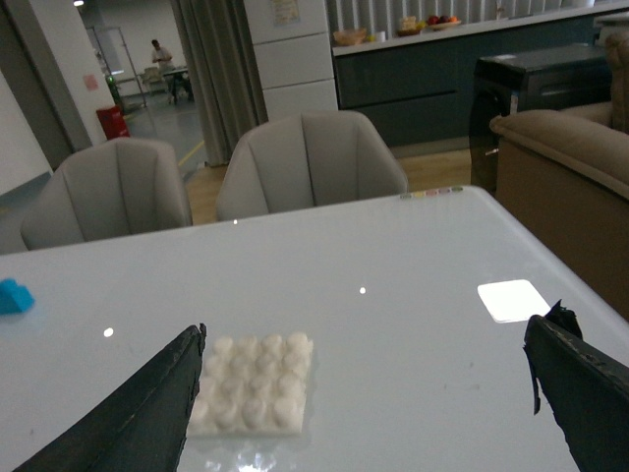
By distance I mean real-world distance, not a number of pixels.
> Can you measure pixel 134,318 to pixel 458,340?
That's roughly 19.3 in.
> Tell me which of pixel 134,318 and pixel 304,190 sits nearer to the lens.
Pixel 134,318 is closer to the camera.
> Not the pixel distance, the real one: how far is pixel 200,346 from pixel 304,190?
38.3 in
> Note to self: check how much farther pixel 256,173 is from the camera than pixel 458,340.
That's about 21.4 in.
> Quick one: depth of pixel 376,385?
Estimated at 17.4 in.
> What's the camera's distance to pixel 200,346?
About 4.1 in from the camera.
